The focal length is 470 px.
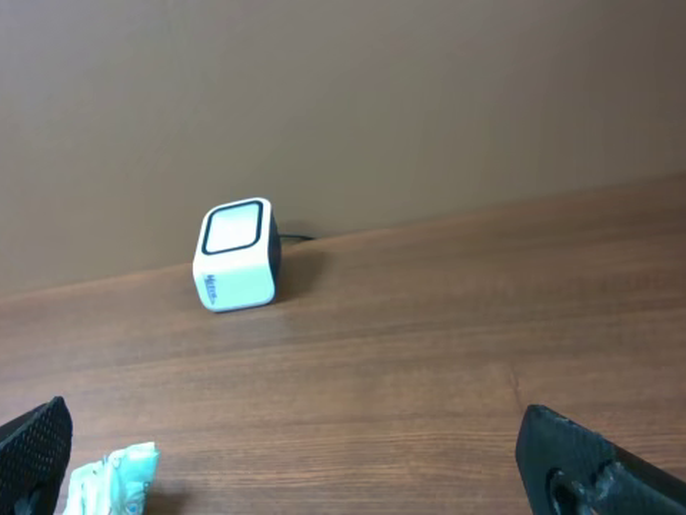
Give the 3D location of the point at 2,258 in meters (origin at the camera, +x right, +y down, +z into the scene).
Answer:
(-0.542, 0.001, 0.681)

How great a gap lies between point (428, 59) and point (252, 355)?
37.5 centimetres

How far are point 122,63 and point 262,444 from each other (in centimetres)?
47.5

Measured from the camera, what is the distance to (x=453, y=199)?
0.608 meters

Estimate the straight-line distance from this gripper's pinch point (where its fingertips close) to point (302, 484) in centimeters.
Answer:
23.3

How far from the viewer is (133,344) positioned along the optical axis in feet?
1.632

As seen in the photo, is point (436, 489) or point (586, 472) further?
point (436, 489)

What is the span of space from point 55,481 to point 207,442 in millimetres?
285

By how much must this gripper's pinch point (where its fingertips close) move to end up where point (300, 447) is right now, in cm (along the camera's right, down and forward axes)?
(-2.0, 9.9, 23.2)

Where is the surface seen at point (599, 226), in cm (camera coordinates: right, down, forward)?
(26.5, -3.2, 51.1)

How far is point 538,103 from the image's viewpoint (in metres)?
0.548

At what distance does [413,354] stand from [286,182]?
0.308 m

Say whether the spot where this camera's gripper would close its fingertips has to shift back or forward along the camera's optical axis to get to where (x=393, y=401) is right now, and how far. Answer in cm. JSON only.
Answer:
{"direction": "forward", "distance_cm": 25.5}

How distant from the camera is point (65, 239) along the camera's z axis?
25.99 inches

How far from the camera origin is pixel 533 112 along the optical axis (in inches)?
21.76

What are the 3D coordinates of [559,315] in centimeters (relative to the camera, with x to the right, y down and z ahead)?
(17.5, 4.7, 39.8)

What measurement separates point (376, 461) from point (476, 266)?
0.829ft

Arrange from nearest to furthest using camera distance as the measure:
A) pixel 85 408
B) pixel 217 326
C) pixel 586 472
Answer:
pixel 586 472
pixel 85 408
pixel 217 326

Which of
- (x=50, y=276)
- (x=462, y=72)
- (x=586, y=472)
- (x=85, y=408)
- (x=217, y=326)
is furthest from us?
(x=50, y=276)

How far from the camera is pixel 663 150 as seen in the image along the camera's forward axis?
0.569m

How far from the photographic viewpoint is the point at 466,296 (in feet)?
1.475

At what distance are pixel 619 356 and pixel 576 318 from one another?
0.168 feet

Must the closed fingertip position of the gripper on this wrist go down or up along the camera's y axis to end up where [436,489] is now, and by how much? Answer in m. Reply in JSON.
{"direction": "down", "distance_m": 0.102}

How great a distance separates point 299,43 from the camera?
20.63 inches

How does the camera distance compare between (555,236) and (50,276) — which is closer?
(555,236)

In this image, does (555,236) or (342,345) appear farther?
(555,236)

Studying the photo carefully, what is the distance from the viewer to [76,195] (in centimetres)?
62.5
